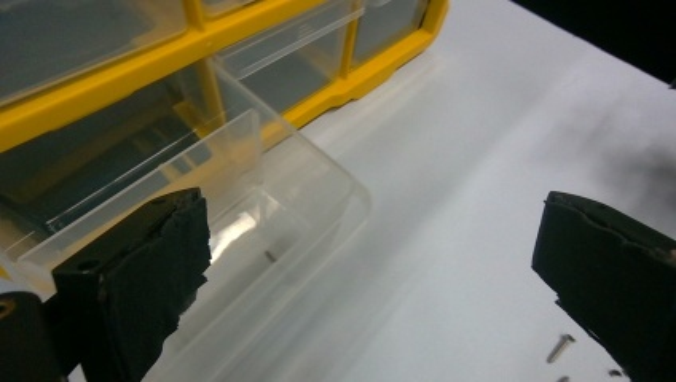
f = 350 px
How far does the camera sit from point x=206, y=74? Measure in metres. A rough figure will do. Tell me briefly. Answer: The camera is separated from point x=206, y=74 by 0.19 m.
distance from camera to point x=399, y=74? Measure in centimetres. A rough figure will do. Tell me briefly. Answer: The estimated depth of point x=399, y=74 from the camera is 35 cm.
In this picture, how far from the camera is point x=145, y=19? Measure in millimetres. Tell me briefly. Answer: The distance from the camera to point x=145, y=19 is 150 mm.
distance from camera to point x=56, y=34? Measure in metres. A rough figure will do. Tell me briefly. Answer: The distance between the lens and point x=56, y=34 is 0.13 m.
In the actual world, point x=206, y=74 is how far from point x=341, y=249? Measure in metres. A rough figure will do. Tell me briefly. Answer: From point x=206, y=74 to point x=341, y=249 it is 0.14 m.
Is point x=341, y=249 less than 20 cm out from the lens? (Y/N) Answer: N
